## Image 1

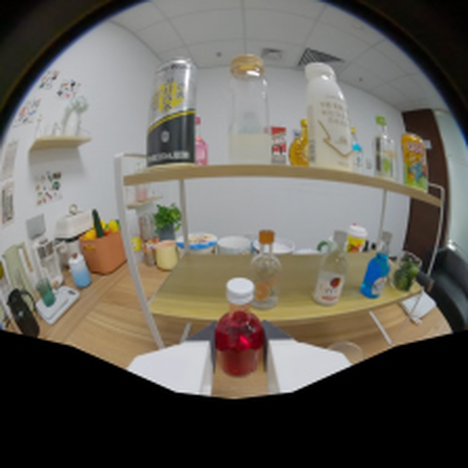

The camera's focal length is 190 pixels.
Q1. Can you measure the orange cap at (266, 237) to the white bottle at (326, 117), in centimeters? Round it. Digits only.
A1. 15

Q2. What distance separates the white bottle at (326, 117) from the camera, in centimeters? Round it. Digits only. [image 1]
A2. 14

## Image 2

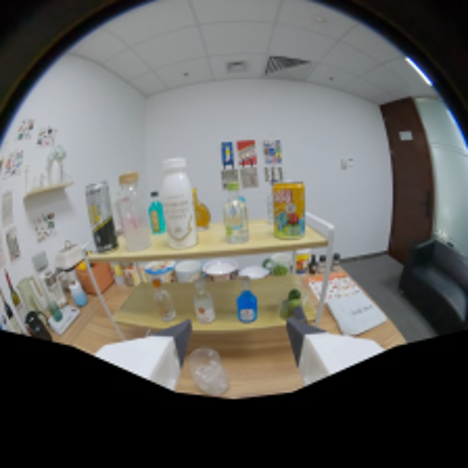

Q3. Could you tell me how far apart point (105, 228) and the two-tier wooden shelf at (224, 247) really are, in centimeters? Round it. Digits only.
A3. 24

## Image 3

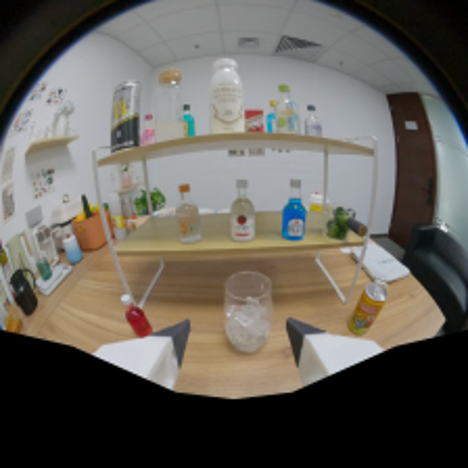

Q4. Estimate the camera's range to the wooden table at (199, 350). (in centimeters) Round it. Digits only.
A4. 27

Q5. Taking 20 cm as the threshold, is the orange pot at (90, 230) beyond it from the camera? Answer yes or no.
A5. Yes

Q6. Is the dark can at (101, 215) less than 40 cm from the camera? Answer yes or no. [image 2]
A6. Yes

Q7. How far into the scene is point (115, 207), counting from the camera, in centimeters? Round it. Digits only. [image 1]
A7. 108

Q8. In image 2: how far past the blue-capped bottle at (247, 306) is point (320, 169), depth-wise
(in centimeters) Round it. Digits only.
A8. 161

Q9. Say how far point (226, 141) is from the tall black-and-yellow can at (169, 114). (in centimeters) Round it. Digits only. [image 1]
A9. 186

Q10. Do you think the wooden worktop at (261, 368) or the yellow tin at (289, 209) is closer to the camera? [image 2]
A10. yellow tin

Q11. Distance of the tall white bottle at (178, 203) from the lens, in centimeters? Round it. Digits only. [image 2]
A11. 27

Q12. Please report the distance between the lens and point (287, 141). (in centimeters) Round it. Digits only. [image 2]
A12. 186

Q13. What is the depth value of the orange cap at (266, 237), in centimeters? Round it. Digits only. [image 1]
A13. 20

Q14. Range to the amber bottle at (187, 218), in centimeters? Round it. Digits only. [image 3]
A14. 28

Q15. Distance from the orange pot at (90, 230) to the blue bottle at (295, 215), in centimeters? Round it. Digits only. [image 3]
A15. 77

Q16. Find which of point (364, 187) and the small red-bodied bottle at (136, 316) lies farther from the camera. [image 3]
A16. point (364, 187)

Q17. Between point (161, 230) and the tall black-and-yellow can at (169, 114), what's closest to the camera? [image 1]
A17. tall black-and-yellow can at (169, 114)

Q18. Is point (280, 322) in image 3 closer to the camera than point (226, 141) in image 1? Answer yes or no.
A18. Yes

